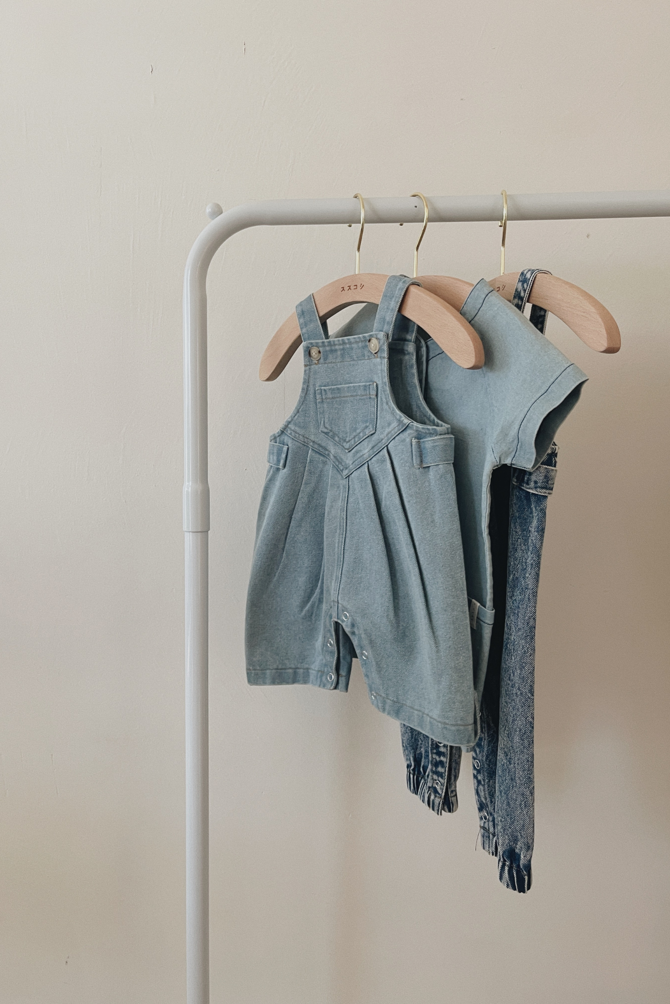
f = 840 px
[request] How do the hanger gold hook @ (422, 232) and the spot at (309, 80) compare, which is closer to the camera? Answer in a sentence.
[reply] The hanger gold hook @ (422, 232) is closer to the camera.
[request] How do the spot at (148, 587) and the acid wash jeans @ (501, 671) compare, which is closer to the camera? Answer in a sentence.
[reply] The acid wash jeans @ (501, 671) are closer to the camera.
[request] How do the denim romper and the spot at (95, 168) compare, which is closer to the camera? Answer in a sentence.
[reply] The denim romper is closer to the camera.
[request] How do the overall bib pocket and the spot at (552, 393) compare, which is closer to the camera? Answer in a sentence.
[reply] The spot at (552, 393) is closer to the camera.
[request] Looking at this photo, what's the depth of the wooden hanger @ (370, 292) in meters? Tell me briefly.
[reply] Approximately 0.921 m.
